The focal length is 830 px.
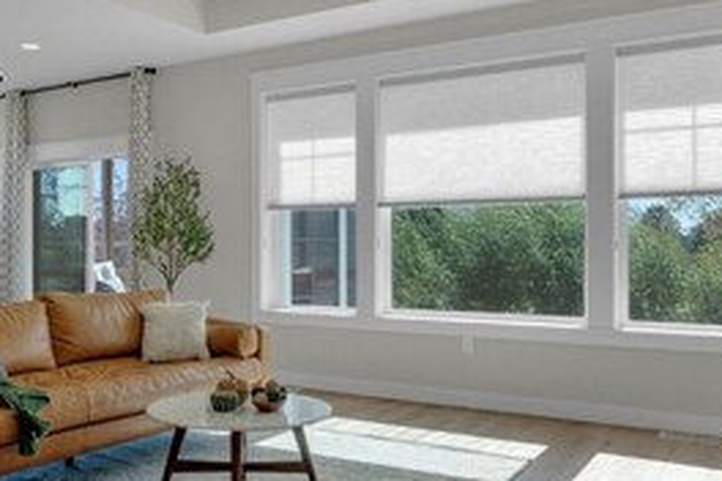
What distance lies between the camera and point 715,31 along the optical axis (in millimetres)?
5407

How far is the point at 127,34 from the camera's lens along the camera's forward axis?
6.15 meters

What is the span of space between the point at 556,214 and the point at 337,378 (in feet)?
6.88

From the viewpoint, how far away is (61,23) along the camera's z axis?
5.73 meters

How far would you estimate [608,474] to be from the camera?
455cm

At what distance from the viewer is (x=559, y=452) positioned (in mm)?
4978

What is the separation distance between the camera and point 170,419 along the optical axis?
3581mm

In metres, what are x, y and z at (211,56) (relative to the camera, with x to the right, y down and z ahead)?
(-1.31, -1.60, 7.07)

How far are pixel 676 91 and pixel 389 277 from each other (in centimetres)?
239

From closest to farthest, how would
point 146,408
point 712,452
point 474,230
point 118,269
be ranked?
point 146,408
point 712,452
point 474,230
point 118,269

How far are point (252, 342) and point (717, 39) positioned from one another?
11.2 ft

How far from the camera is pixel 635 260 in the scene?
578cm

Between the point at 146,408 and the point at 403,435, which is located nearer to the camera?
the point at 146,408

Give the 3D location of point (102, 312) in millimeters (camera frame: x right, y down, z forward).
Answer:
(-1620, 452, 5021)

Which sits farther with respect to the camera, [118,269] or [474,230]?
[118,269]

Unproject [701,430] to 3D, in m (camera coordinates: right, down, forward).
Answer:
(2.02, 1.15, 5.47)

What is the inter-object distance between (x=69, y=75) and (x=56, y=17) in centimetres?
205

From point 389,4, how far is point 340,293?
235 cm

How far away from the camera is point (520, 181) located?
238 inches

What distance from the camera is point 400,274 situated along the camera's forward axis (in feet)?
21.7

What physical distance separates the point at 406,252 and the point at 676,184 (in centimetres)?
196

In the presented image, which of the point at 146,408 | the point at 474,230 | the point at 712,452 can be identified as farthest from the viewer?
the point at 474,230

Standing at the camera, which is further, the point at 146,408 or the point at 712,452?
the point at 712,452
